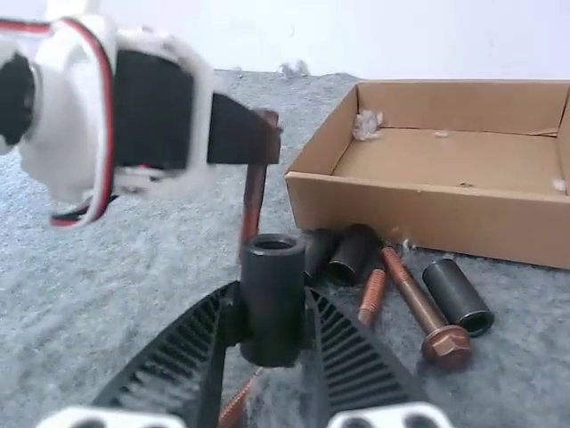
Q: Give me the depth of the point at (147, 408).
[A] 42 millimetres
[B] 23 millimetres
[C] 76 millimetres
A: [C] 76 millimetres
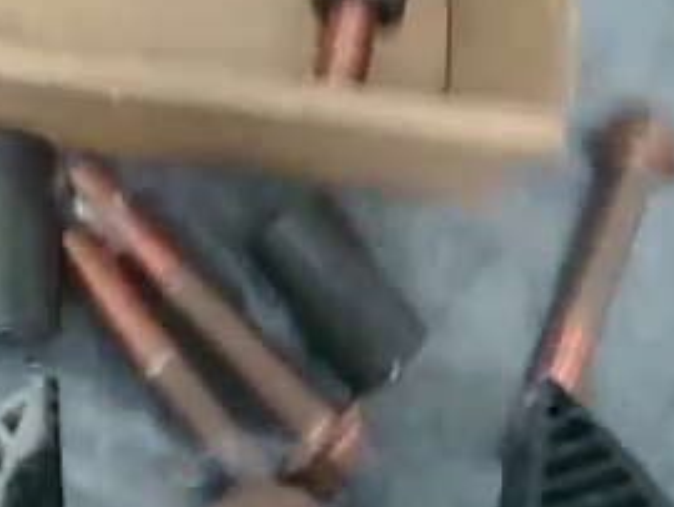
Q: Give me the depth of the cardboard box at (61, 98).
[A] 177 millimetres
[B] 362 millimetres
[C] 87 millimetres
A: [A] 177 millimetres
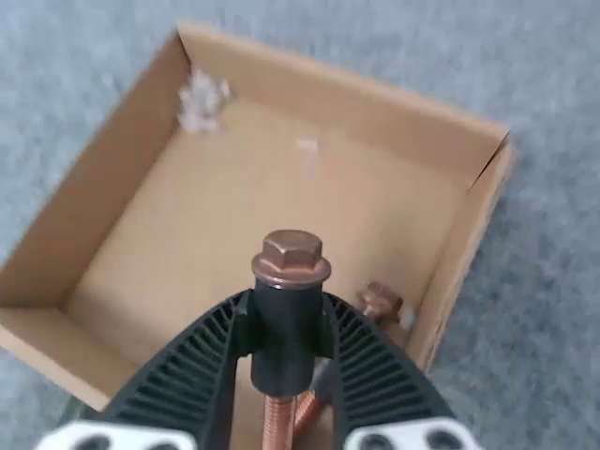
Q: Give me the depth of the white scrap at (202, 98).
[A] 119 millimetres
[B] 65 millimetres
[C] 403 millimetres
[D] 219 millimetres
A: [D] 219 millimetres
